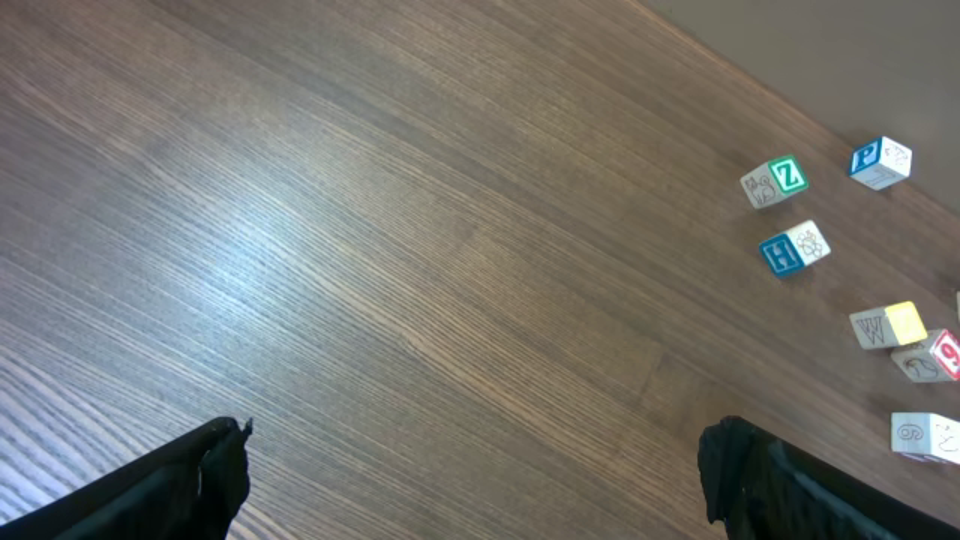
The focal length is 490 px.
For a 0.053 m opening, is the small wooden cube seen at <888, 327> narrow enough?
Yes

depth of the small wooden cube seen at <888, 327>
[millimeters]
The camera is 369 mm from the small wooden cube seen at <888, 327>.

